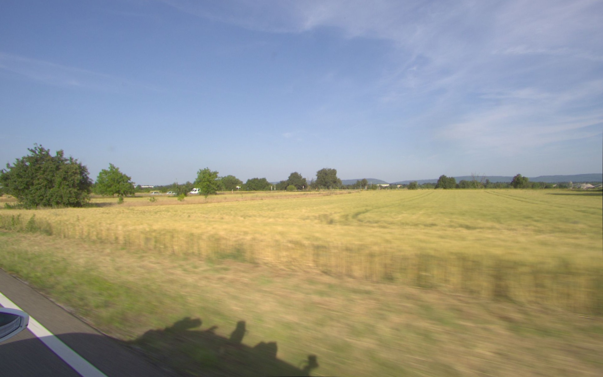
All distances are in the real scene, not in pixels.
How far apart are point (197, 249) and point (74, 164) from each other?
90.9 feet

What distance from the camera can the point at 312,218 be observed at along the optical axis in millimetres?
16653

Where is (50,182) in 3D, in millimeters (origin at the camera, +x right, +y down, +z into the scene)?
(-22187, -985, 27203)

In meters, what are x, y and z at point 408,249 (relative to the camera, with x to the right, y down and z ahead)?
(2.01, 1.00, 5.80)

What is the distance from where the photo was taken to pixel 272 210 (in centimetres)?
2260

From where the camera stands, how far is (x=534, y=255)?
536 centimetres

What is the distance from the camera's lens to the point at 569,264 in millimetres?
4881

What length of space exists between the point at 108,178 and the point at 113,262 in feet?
244

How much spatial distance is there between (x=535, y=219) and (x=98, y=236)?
64.8 ft

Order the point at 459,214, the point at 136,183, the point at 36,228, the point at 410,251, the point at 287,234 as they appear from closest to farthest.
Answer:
the point at 410,251
the point at 287,234
the point at 36,228
the point at 459,214
the point at 136,183

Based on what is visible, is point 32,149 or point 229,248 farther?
point 32,149

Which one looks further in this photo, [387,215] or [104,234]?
[387,215]

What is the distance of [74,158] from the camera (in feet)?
95.9

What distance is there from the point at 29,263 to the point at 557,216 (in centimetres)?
2246

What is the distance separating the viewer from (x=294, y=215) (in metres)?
18.1

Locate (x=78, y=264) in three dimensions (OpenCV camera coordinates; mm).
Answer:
(-5043, 1511, 6954)

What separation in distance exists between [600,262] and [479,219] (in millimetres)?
11839

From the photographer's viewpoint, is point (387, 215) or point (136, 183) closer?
point (387, 215)

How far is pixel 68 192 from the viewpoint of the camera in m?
27.0

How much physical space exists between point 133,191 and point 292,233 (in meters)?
75.9

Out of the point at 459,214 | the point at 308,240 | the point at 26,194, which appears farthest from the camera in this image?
the point at 26,194

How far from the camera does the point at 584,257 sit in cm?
513

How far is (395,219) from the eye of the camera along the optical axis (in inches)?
648
